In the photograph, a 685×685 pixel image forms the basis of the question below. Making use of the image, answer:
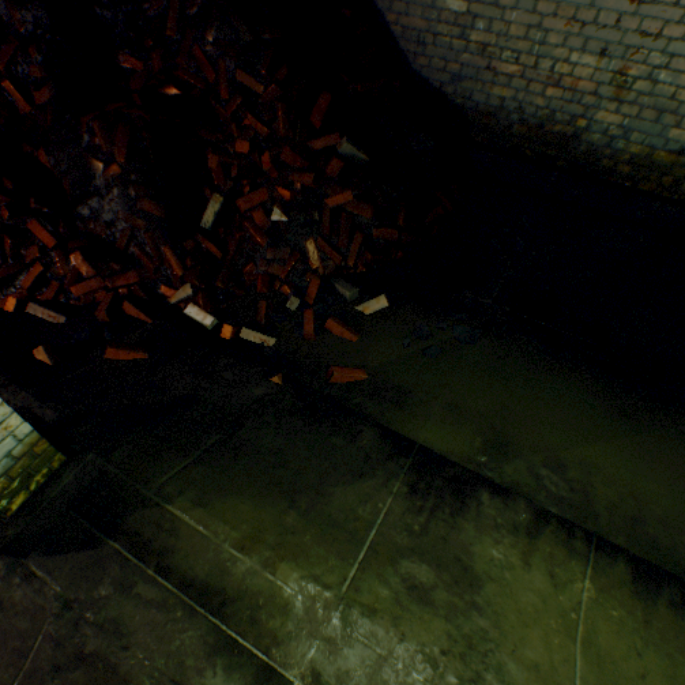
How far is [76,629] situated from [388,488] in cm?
197

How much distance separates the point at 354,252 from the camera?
14.3 ft

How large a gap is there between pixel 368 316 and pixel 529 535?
2205mm

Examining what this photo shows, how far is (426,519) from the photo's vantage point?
2844 mm

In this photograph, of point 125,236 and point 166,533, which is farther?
point 125,236

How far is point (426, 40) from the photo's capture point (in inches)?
171

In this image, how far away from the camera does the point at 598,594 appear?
267cm

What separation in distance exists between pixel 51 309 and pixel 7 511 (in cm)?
204

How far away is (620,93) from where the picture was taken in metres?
3.96

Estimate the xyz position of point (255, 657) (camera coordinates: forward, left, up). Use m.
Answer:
(2.05, 0.44, -1.57)

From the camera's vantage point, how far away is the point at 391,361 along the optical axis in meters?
3.84

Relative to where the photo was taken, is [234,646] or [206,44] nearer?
[234,646]

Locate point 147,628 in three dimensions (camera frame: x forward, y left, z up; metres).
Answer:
(2.08, 1.00, -1.47)

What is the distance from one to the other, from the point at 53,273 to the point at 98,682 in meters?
3.05

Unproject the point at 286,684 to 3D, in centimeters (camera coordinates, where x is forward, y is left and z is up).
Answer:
(199, 27, -166)

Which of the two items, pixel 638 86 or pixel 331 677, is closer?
pixel 331 677

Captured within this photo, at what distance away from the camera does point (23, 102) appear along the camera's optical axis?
13.3 ft

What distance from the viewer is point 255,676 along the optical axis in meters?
2.00

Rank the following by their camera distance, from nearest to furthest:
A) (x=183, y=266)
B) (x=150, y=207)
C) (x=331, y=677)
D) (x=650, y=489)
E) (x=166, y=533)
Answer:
(x=331, y=677) → (x=166, y=533) → (x=650, y=489) → (x=150, y=207) → (x=183, y=266)

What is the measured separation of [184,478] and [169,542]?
16.0 inches

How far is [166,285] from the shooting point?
13.1ft

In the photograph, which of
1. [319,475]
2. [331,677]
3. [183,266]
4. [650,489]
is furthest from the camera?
[183,266]

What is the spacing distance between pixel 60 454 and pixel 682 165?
5295 mm
